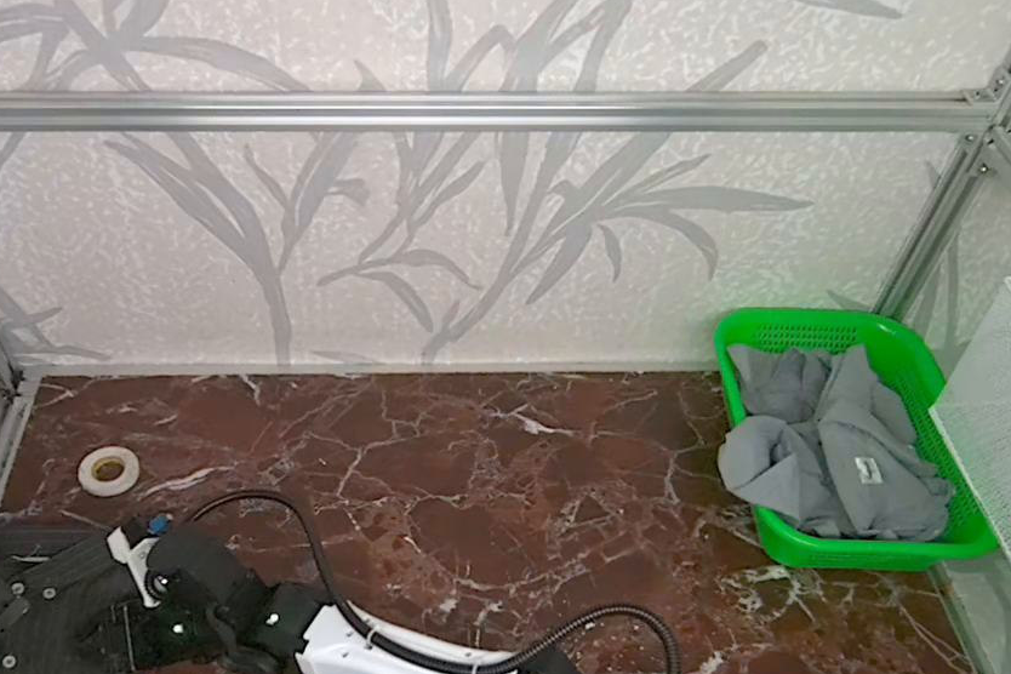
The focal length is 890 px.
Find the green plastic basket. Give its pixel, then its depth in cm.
(844, 457), 104.8 cm
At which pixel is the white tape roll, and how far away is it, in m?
(112, 470), 1.142 m
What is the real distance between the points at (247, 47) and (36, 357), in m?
0.564
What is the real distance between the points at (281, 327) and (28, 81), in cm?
43.3
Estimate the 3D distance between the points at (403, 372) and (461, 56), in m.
0.442
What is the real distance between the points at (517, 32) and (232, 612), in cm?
65.8
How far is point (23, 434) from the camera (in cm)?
119.2
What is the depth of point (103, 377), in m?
1.249
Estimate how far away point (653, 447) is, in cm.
117.5
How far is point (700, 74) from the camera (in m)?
0.969
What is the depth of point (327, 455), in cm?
116.1
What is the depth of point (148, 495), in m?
1.121
